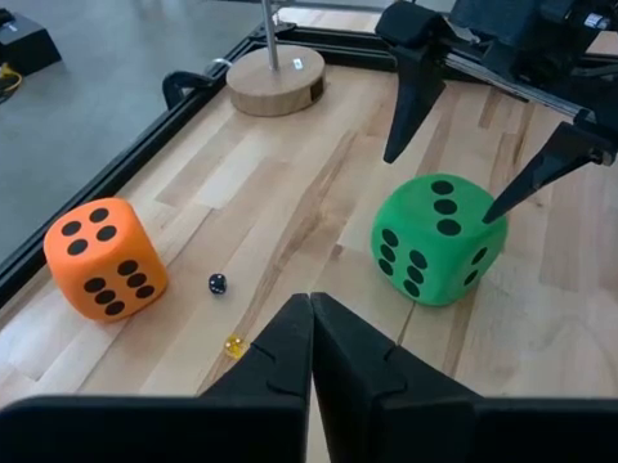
Q: how far away is the bright green die at (x=437, y=246) from the camera in this shot
Answer in inches. Just the number.
A: 11.8
Q: What's the forward offset of the orange die at (x=107, y=268) from the fingertips along the tool axis? Answer in inches. Just the number.
A: 8.2
Q: For alignment with the orange die at (x=107, y=268), what lateral step should the arm take? Answer in inches. Just the number. Use signs: + is right.
A: -5.7
Q: left or right of the gripper, the bright green die at (x=437, y=246)?
A: right
